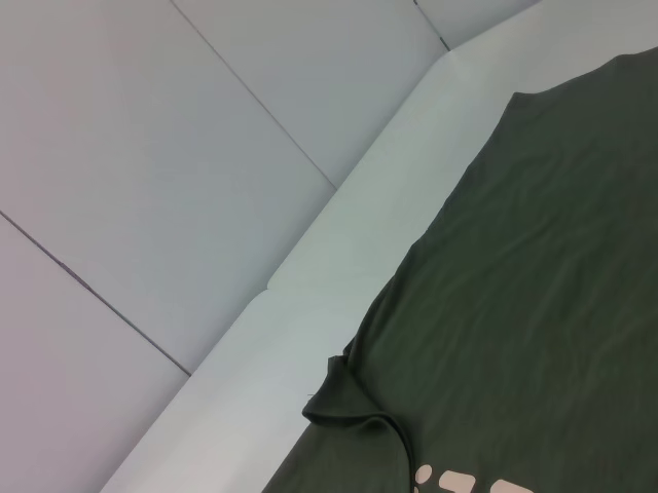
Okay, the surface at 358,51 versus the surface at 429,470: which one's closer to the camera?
The surface at 429,470.
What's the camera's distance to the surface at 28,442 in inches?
30.7 in.
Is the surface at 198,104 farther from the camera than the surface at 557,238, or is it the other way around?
The surface at 198,104.
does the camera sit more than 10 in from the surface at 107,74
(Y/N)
Y.
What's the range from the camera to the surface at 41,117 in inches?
31.7 in.
